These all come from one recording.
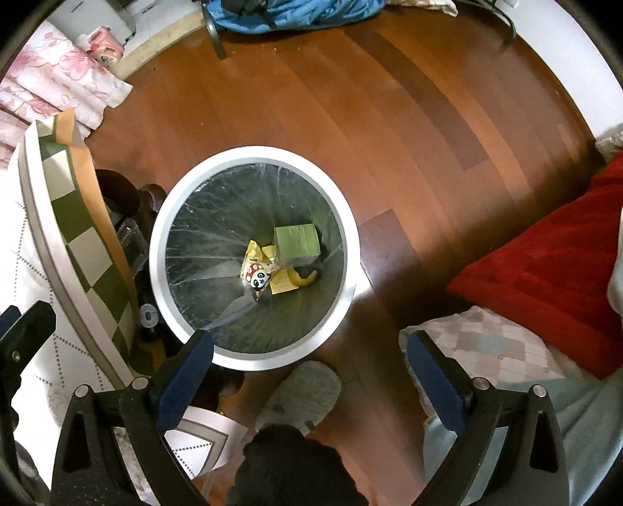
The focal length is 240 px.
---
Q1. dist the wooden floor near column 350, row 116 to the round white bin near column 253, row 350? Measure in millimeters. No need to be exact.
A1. About 537 mm

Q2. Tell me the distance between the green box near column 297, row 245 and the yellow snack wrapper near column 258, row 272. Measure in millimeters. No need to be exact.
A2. About 88 mm

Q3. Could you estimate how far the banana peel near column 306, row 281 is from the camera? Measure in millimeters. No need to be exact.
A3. About 451 mm

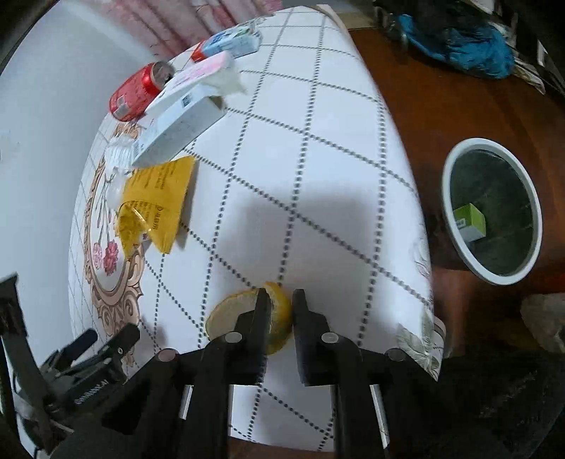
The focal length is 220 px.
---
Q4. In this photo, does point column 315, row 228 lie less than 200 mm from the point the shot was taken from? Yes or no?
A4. Yes

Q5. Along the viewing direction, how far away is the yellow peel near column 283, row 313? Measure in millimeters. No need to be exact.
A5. About 112 mm

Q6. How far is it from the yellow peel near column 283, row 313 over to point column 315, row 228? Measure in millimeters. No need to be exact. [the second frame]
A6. About 54 mm

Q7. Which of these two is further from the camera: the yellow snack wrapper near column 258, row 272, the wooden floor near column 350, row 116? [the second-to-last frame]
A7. The wooden floor

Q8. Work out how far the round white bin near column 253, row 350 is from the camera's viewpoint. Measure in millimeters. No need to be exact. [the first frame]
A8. About 255 mm

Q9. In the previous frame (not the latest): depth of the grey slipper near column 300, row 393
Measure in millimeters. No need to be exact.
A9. About 426 mm

